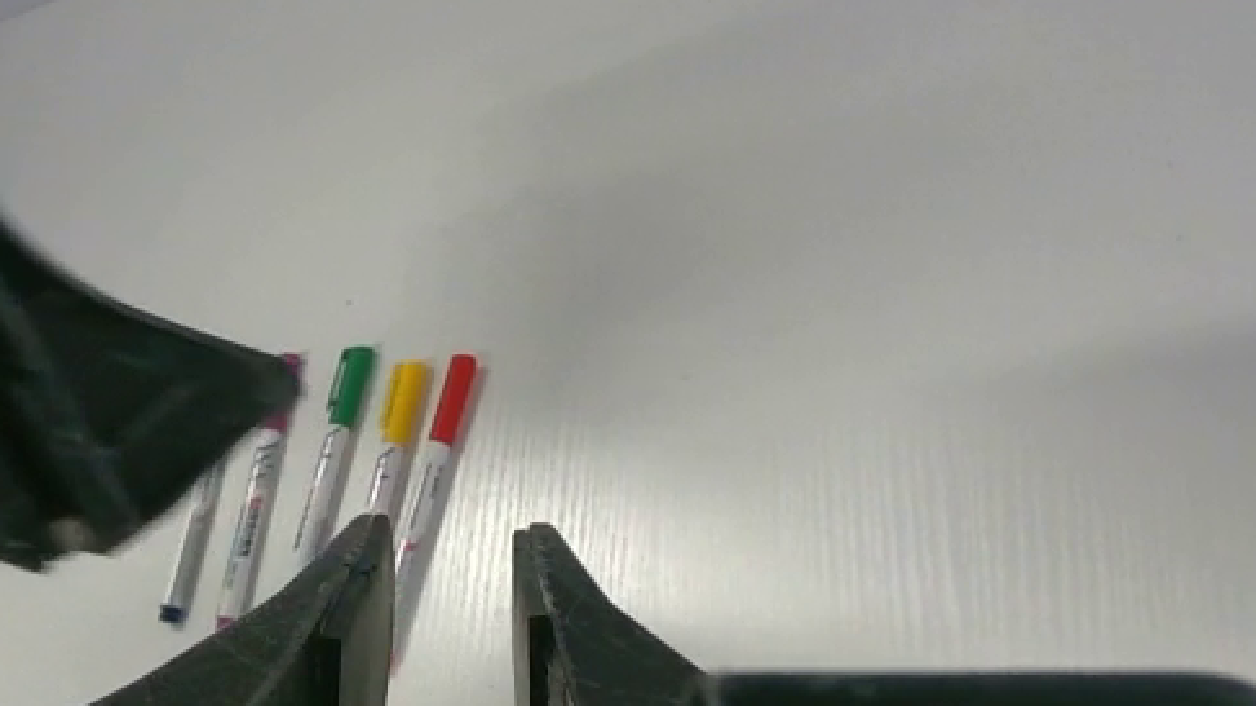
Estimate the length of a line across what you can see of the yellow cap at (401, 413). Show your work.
True span ≈ 3.8 cm
Edge pixels: (395, 442), (413, 364)
Apparent span = √((413 − 395)² + (442 − 364)²) = 80 px
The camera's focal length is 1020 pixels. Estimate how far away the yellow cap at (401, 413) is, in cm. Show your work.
Distance = focal length × true span ÷ apparent span = 1020 × 3.8 ÷ 80 = 48.5 cm
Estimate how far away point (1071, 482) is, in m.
0.332
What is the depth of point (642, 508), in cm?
40.0
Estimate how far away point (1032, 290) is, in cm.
36.1
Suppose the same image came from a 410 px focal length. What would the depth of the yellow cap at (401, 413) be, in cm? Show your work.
Distance = focal length × true span ÷ apparent span = 410 × 3.8 ÷ 80 = 19.5 cm
